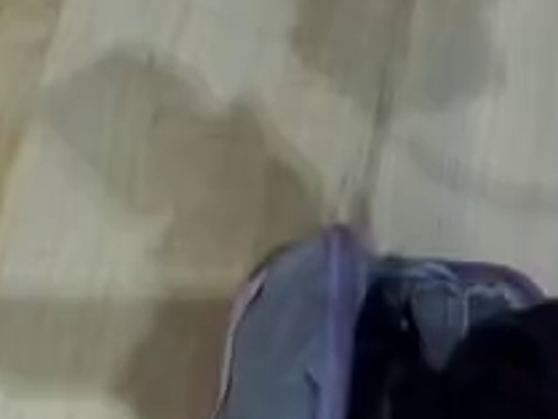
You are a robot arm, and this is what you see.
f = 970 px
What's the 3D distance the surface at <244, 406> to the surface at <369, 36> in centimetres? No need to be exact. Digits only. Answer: 18
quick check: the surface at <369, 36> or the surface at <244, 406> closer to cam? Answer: surface at <244, 406>
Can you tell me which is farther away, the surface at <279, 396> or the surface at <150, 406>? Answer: surface at <150, 406>
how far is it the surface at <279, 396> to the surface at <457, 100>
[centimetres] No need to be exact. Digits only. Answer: 18
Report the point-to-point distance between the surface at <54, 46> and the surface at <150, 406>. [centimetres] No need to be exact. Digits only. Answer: 14
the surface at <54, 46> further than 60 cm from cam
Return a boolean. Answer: False
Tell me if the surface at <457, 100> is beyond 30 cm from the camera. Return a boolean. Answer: True
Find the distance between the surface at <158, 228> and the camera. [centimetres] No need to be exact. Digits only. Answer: 38
